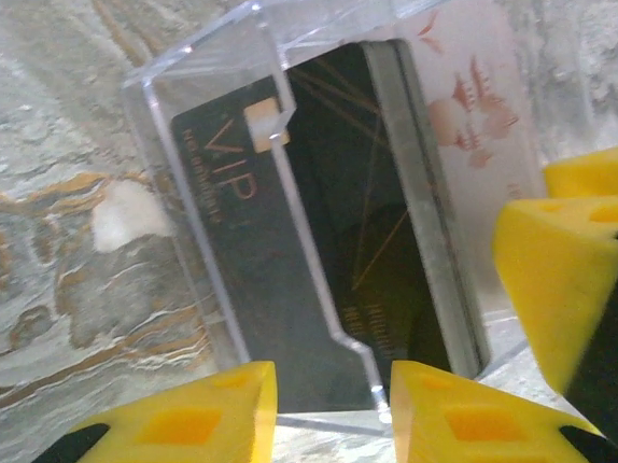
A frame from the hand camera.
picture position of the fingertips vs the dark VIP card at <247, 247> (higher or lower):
lower
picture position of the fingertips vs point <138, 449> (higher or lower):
higher
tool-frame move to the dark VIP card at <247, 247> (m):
left: 0.022 / up: 0.019 / forward: 0.027
